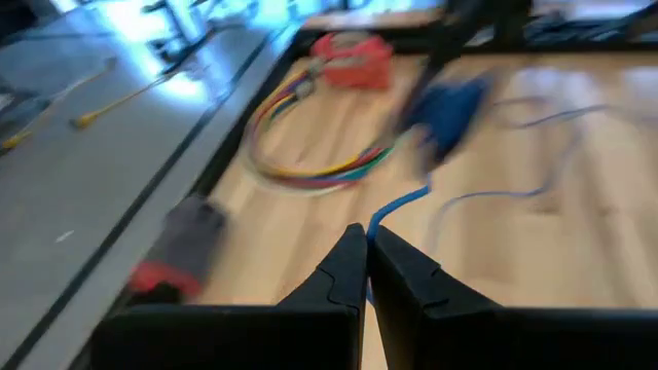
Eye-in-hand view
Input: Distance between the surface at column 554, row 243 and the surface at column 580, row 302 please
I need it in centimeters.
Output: About 5.9 centimeters
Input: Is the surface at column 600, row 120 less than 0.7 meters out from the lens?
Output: Yes
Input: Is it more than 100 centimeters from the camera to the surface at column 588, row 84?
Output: No
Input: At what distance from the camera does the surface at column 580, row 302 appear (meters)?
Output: About 0.282 meters
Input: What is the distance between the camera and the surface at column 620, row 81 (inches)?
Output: About 17.7 inches
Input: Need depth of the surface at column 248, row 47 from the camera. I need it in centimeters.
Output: About 287.6 centimeters
